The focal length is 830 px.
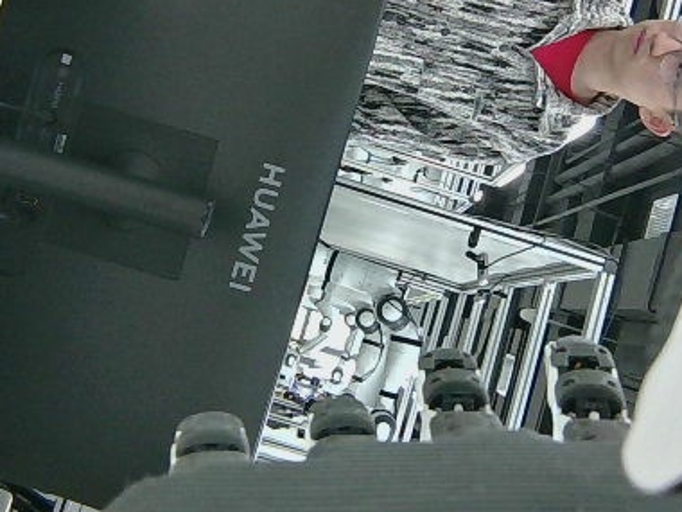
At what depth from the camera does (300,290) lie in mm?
661

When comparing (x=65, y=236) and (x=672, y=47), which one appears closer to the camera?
(x=65, y=236)

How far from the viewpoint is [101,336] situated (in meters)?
0.68

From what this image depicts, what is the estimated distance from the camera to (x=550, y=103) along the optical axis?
1.41 metres

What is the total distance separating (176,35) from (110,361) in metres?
0.27

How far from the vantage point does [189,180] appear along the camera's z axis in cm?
67.1

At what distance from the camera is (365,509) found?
0.15 meters

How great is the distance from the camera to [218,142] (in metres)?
0.67

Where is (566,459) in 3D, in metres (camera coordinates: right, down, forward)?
(0.038, 0.034, 0.141)

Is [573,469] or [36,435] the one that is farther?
[36,435]

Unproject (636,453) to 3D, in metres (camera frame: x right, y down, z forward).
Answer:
(0.040, 0.027, 0.114)

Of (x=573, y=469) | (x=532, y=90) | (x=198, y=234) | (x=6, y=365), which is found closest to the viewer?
(x=573, y=469)

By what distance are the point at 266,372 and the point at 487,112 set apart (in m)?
0.91

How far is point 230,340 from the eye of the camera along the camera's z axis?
66.4 centimetres

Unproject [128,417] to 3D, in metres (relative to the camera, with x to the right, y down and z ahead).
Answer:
(-0.166, 0.126, 0.673)

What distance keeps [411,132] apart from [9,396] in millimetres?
962

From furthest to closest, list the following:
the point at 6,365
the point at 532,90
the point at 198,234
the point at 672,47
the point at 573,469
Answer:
1. the point at 532,90
2. the point at 672,47
3. the point at 6,365
4. the point at 198,234
5. the point at 573,469

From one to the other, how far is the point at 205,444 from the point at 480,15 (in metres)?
1.26

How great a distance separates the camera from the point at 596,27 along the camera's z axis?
1349 mm

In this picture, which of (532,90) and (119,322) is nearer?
(119,322)

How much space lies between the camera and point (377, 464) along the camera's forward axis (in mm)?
152

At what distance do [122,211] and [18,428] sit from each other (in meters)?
0.21

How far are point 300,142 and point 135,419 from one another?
253 mm
